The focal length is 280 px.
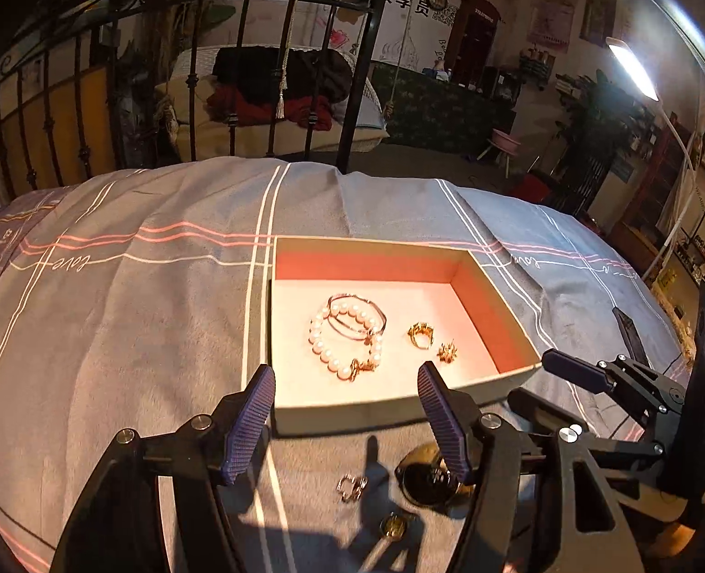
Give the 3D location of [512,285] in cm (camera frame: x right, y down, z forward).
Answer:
(21.2, -0.2, 32.9)

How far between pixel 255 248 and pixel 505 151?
3.025 meters

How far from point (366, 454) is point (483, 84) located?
3.474 meters

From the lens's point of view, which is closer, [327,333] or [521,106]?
[327,333]

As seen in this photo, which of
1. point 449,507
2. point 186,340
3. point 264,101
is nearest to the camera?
point 449,507

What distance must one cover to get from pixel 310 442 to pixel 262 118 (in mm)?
1273

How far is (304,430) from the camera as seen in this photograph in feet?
0.506

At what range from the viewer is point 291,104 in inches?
43.82

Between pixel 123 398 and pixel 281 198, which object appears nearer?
pixel 123 398

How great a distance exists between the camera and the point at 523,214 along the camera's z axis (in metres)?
0.516

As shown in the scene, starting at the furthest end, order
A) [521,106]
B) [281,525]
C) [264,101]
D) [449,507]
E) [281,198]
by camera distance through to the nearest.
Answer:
[521,106], [264,101], [281,198], [449,507], [281,525]

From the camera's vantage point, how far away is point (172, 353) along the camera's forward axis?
0.171m

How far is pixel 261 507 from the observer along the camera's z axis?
0.118 metres

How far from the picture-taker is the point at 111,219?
255 millimetres

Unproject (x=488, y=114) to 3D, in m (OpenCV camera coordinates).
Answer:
(1.444, -1.831, 2.335)

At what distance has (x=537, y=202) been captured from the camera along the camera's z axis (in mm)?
1704

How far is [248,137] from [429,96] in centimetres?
184.0

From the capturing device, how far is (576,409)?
0.658 ft

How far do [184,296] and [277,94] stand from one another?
64.5cm

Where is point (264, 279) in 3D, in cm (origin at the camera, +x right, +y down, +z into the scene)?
(-8.0, -0.7, 24.9)

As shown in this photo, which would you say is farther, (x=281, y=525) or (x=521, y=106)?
(x=521, y=106)

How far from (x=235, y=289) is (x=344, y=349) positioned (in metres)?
0.108

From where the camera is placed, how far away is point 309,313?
0.239 m
